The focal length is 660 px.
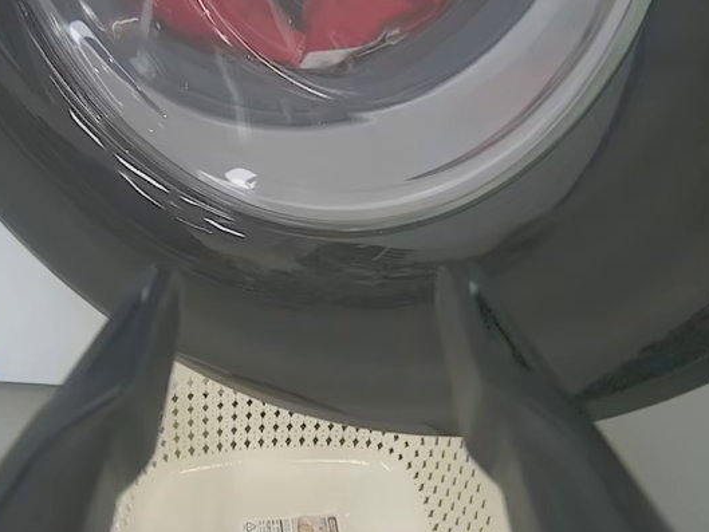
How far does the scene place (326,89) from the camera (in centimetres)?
42.3

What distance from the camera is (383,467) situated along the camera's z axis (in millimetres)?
585

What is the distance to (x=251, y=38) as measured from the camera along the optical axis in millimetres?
431

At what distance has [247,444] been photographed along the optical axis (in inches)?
22.44

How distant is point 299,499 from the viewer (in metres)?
0.553

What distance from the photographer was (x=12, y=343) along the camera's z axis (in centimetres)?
53.5
